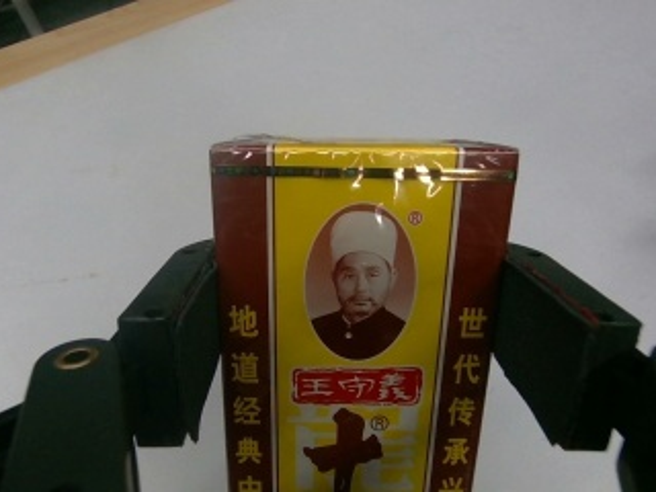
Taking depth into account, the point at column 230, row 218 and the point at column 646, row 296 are 21.1 centimeters apart.
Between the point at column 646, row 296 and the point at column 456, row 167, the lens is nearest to the point at column 456, row 167.
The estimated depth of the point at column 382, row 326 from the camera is 8.6 centimeters.
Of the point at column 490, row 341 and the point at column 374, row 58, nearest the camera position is the point at column 490, row 341.
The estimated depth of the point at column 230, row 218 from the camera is 7.9 centimeters.
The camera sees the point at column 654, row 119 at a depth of 27.8 centimeters.
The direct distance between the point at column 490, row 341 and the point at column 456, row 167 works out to 3.5 centimeters.
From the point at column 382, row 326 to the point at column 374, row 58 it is 27.0 centimeters.
